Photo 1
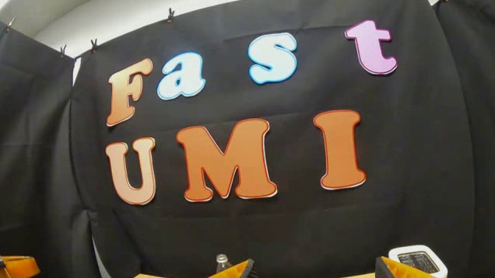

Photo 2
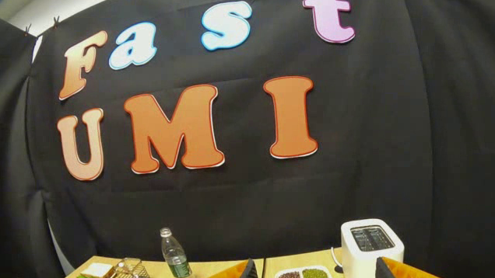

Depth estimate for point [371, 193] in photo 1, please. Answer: 765 millimetres
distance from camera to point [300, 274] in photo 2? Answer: 586 millimetres
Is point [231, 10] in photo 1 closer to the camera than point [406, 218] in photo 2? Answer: no
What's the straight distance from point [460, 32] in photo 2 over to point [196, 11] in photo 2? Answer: 1010 millimetres
